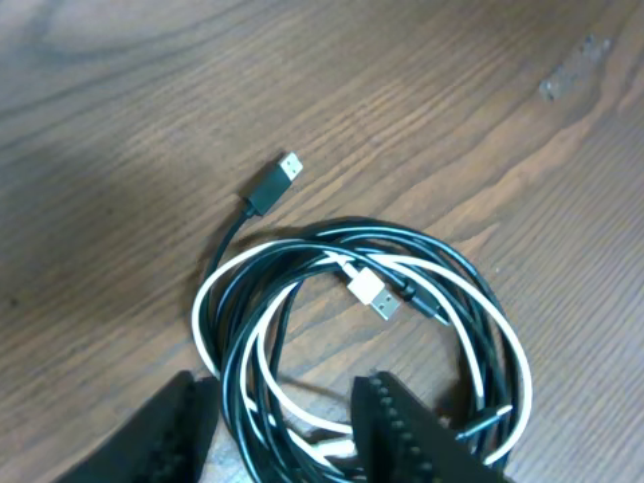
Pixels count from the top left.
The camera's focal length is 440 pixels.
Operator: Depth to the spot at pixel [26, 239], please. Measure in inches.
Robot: ~8.1 inches
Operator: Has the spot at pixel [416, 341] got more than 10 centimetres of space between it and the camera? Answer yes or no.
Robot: yes
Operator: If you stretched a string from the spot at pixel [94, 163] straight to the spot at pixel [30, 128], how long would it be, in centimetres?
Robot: ~4.0 centimetres
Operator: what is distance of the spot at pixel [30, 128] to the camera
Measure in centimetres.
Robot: ~22.1 centimetres
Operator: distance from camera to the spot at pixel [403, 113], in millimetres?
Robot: ~283 millimetres
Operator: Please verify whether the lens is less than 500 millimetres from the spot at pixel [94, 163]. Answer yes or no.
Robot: yes
